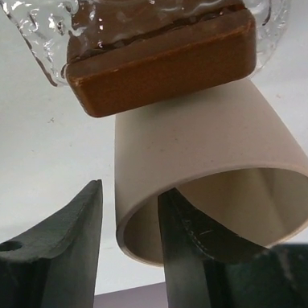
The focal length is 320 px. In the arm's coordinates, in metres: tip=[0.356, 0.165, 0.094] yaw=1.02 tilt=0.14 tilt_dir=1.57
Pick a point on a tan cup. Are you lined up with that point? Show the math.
Tan cup: at (210, 145)
Where the gripper would land: (129, 183)
Offset right in the image ≈ 0.023 m
Offset up in the image ≈ 0.048 m
Image right, in the arm's axes = (cos(yaw), sin(yaw)) = (cos(1.02), sin(1.02)) = (0.523, 0.852)
Image up, in the arm's axes = (-sin(yaw), cos(yaw)) = (-0.852, 0.523)
Move = offset right * image right + offset up * image up = 0.023 * (0.523, 0.852) + 0.048 * (-0.852, 0.523) = (-0.029, 0.045) m
Target = tip + move = (0.356, 0.165) + (-0.029, 0.045) = (0.327, 0.210) m
Length of the move = sqrt((-0.029)^2 + 0.045^2) = 0.054 m
Lined up (within 0.02 m)? 0.054 >= 0.02, so no
